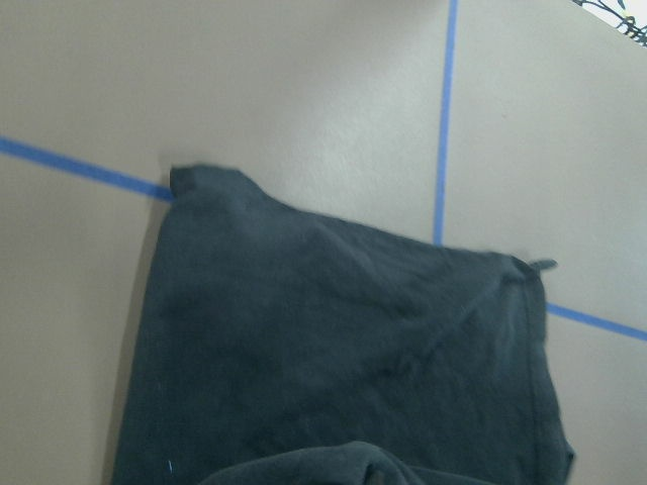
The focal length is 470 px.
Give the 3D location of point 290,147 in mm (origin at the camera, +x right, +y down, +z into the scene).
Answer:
(-26, -78, 372)

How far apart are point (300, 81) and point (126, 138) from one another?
14.8 cm

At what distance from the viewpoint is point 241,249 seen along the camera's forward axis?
1.073ft

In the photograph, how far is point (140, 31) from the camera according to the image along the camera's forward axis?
13.48 inches

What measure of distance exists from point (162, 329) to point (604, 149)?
1.699ft

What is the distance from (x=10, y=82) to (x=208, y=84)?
12.8 cm

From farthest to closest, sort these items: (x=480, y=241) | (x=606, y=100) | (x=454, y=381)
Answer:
(x=606, y=100), (x=480, y=241), (x=454, y=381)

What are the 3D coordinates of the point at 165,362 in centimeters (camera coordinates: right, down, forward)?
(-9.9, 7.3, 29.2)

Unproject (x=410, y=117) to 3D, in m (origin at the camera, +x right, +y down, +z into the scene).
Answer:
(0.080, -0.117, 0.431)

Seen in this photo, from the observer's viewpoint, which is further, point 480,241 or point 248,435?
point 480,241

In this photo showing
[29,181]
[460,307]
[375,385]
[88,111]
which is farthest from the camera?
[460,307]

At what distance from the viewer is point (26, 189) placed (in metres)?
0.289

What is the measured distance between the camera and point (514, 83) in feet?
1.644

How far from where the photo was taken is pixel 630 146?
22.24 inches

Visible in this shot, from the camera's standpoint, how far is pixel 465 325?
15.76 inches

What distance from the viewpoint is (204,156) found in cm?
34.1

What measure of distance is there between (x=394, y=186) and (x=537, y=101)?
228 mm

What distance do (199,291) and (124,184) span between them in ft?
0.286

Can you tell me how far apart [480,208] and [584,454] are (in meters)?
0.242

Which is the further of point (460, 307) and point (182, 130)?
point (460, 307)

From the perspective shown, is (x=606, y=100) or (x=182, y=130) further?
(x=606, y=100)

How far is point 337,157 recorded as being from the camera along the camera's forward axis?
1.271ft

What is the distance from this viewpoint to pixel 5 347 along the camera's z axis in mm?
266
